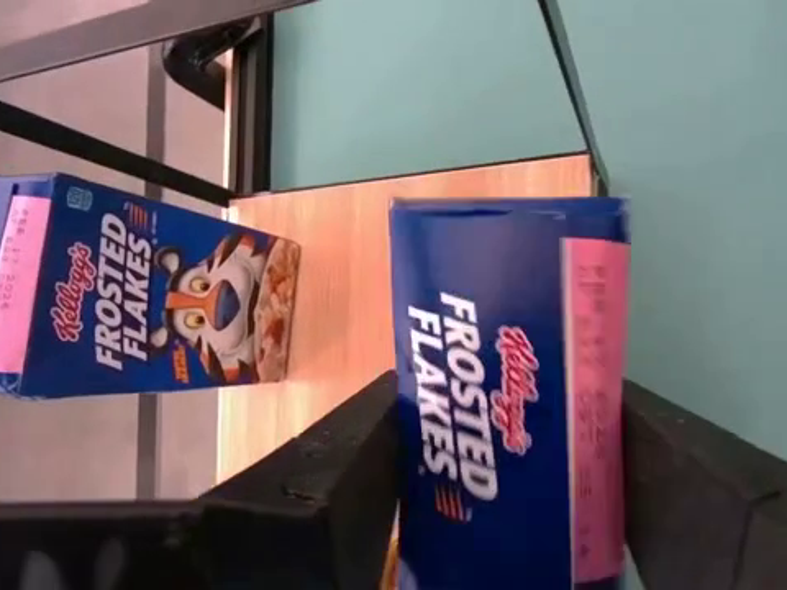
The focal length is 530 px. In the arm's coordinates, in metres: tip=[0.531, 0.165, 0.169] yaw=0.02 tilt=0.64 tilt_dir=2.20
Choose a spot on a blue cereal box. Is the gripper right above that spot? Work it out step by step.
Blue cereal box: at (125, 295)
Going straight down, the gripper lands at: (501, 392)
Gap right in the image: about -0.145 m
Gap up in the image: about 0.034 m
Image right, in the arm's axes = (cos(yaw), sin(yaw)) = (cos(0.02), sin(0.02)) = (1.000, 0.020)
Image up, in the arm's axes = (-sin(yaw), cos(yaw)) = (-0.020, 1.000)
Move = gap right * image right + gap up * image up = -0.145 * (1.000, 0.020) + 0.034 * (-0.020, 1.000) = (-0.146, 0.031) m
Goal = tip + move = (0.531, 0.165) + (-0.146, 0.031) = (0.385, 0.196) m
Distance to move = sqrt((-0.146)^2 + 0.031^2) = 0.149 m
Lined up (within 0.02 m)? 0.149 >= 0.02, so no
